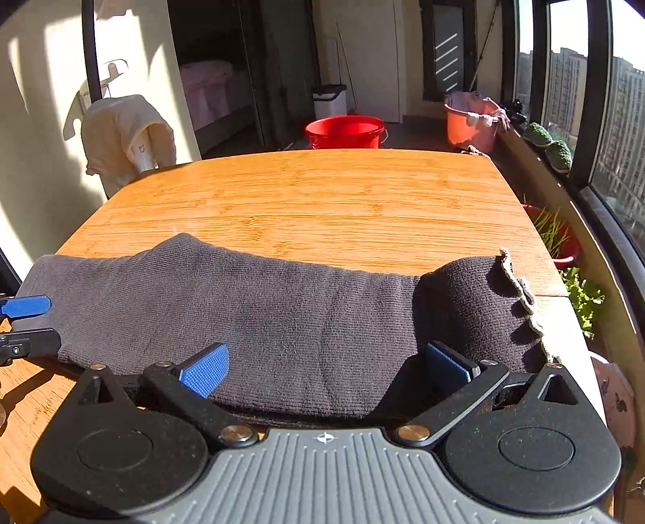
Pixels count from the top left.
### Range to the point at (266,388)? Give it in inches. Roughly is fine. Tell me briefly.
The point at (266,388) lies at roughly 5 inches from the camera.

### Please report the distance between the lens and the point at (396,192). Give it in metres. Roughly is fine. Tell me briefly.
The distance between the lens and the point at (396,192) is 0.30 metres.

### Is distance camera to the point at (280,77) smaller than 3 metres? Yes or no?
yes

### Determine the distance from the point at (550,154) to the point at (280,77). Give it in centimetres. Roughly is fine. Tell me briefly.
The Euclidean distance from the point at (550,154) to the point at (280,77) measures 157 centimetres.

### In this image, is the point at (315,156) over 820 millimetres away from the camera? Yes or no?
no

